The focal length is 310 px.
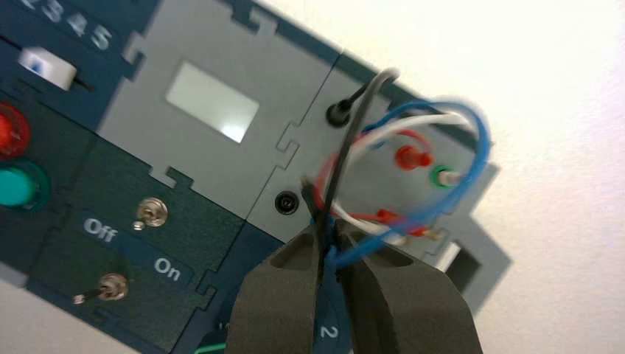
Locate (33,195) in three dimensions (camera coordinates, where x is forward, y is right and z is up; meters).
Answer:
(0.181, -0.162, -0.011)

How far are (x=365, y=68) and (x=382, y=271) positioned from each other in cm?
12.1

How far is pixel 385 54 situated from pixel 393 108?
10.1cm

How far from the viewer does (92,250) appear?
188mm

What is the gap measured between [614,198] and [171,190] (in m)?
0.347

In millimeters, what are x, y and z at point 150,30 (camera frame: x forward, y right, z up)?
(173, -89, 81)

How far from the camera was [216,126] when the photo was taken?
0.584 feet

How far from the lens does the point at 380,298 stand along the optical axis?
0.076m

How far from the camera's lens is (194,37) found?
0.566 ft

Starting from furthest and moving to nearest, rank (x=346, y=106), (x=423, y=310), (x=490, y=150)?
(x=490, y=150)
(x=346, y=106)
(x=423, y=310)

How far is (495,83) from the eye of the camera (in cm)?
25.4

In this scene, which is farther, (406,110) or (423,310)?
(406,110)

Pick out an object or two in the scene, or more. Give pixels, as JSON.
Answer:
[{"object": "blue wire", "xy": [364, 249]}, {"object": "black lead", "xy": [347, 140]}]

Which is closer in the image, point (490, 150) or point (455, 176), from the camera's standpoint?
point (455, 176)

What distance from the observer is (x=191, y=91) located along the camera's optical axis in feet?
0.578

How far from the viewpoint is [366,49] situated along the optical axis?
0.253 metres

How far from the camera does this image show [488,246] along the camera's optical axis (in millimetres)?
180

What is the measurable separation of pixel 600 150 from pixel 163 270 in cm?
34.6
